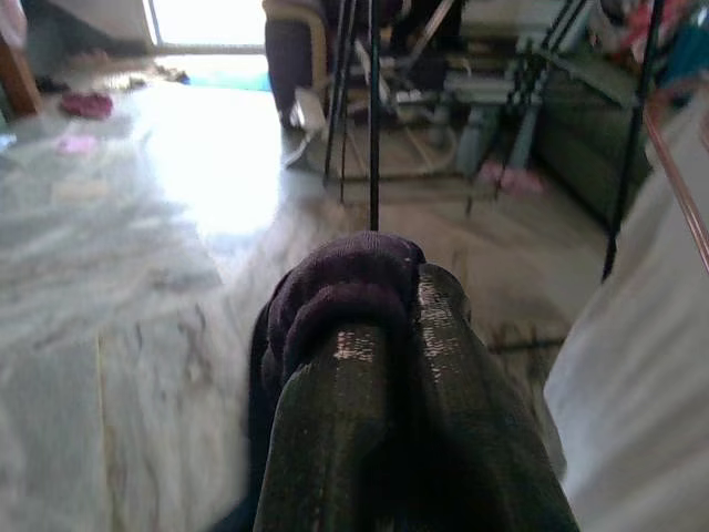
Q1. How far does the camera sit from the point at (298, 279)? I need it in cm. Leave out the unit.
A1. 7.9

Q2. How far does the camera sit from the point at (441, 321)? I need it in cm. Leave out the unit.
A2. 6.9

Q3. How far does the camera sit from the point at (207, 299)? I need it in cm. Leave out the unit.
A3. 111.9

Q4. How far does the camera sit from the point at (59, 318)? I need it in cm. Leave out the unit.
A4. 103.5

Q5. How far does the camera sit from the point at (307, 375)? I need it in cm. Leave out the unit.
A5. 6.3

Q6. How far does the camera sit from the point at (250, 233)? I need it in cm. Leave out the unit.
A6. 132.6

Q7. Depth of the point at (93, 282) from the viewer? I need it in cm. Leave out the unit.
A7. 112.8

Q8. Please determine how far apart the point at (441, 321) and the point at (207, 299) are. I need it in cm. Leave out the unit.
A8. 112.3

